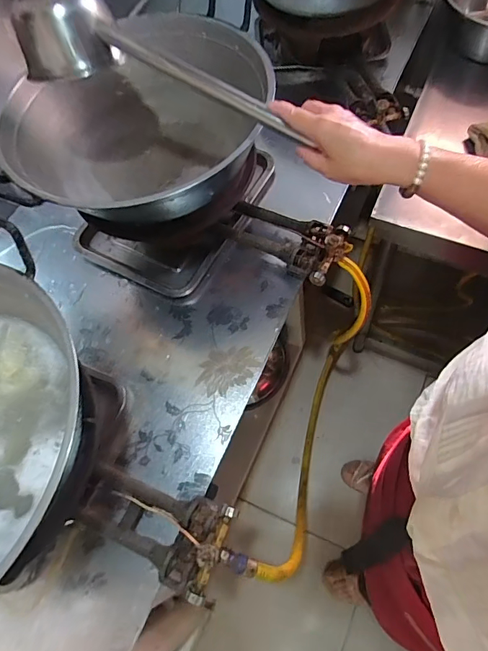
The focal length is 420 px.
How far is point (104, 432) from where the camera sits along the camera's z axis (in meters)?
0.662

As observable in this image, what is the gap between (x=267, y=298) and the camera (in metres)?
0.714

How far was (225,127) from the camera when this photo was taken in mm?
685

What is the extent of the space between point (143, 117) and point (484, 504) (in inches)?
30.25

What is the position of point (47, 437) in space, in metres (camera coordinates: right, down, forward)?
(-0.214, 0.123, 0.492)

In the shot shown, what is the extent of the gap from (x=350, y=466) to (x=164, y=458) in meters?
0.818

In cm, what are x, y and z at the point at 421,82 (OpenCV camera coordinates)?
(51.4, -70.2, 113.7)

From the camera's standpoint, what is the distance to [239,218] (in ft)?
2.521

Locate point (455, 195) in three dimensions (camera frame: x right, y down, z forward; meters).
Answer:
(0.215, -0.133, 0.399)

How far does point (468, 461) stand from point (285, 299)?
18.57 inches

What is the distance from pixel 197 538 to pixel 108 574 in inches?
5.45

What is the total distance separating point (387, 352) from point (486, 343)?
1061mm

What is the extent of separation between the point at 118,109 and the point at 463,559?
788 millimetres

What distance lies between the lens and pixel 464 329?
1334mm

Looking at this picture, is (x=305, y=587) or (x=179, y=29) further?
(x=305, y=587)

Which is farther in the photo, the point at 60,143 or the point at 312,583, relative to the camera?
the point at 312,583

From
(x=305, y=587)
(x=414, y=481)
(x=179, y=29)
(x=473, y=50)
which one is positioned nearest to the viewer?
(x=414, y=481)

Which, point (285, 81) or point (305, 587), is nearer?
point (285, 81)

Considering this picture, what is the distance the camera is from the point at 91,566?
600mm

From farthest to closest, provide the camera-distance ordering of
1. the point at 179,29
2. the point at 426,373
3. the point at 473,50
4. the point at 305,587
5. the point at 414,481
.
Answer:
the point at 426,373 → the point at 305,587 → the point at 473,50 → the point at 179,29 → the point at 414,481

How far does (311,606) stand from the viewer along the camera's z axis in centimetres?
113.9

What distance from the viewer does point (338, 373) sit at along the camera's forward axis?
1.374m

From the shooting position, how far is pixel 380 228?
0.740 metres
